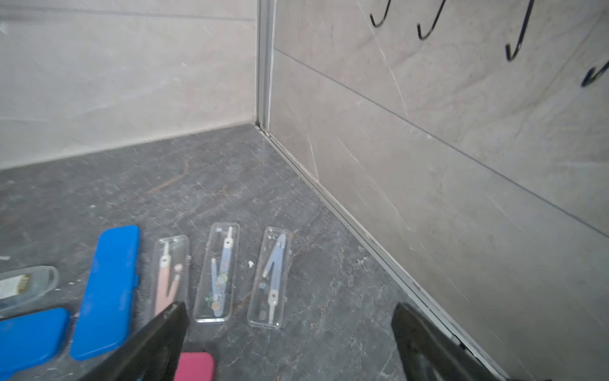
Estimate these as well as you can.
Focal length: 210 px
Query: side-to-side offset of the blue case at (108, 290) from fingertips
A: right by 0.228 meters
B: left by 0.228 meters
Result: B
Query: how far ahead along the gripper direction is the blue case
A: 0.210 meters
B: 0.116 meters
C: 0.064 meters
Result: B
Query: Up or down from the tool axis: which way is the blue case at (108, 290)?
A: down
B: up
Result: A
